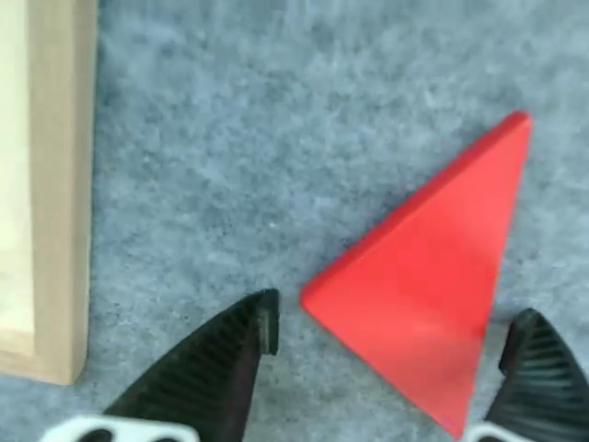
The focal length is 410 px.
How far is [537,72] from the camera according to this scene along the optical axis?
0.093 meters

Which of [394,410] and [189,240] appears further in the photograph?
[394,410]

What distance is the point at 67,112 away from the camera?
91 millimetres

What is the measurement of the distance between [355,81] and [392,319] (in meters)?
0.062

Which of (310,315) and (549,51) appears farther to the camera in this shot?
(310,315)

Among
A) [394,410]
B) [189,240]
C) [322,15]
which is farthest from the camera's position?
[394,410]

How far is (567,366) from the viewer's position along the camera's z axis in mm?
88

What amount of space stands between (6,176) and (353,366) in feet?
0.353

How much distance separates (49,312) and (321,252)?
74 mm

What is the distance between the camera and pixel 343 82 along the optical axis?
0.312ft

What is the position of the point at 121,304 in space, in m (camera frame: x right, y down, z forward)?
(-0.054, 0.024, 0.120)

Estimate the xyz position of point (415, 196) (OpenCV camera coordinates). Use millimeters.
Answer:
(27, -6, 103)

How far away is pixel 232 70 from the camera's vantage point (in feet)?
0.312

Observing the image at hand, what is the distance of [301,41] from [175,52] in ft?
0.094

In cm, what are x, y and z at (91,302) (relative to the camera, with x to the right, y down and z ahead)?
(-6.2, 2.3, 12.1)

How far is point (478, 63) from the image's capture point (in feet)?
0.305

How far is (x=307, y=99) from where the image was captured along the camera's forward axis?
9.7cm

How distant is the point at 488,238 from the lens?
102mm

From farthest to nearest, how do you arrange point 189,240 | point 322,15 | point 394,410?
point 394,410 > point 189,240 > point 322,15

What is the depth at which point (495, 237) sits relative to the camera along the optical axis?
0.334 feet

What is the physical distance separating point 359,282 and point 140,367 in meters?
0.075

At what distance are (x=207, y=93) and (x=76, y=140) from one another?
0.102 feet

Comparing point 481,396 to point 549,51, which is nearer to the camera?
point 549,51
